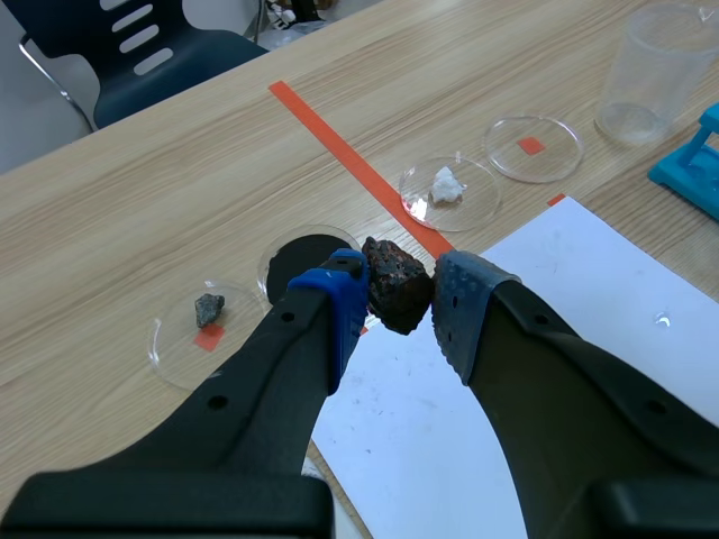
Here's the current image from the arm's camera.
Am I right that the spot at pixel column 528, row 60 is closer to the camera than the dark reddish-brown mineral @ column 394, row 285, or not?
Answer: Nope
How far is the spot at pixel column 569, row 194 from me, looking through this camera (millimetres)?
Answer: 396 mm
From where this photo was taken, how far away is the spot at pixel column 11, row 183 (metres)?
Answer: 0.467 m
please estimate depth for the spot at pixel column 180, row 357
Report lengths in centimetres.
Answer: 34.2 cm
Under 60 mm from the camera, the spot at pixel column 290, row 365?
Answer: Nope
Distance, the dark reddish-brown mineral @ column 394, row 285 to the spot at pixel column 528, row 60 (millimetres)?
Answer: 472 mm
